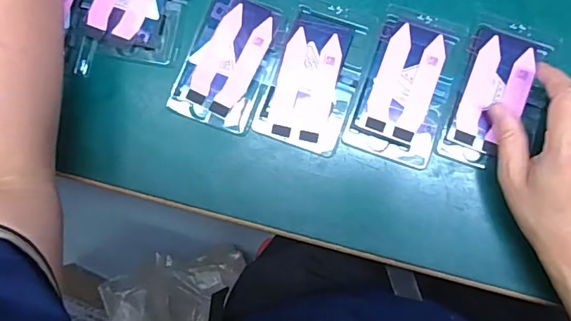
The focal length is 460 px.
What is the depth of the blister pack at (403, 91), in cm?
38.8
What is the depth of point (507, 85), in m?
0.374
